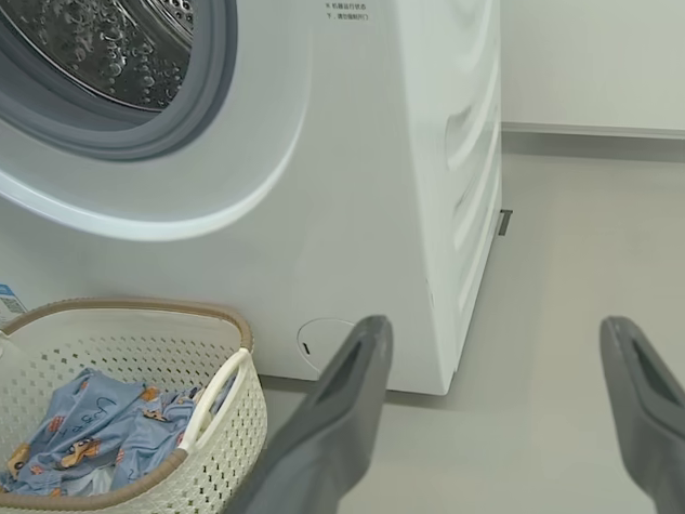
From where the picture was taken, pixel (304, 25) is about 404 mm away.
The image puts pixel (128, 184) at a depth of 570 mm.
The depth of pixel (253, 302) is 582 mm.
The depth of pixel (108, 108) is 576 mm.
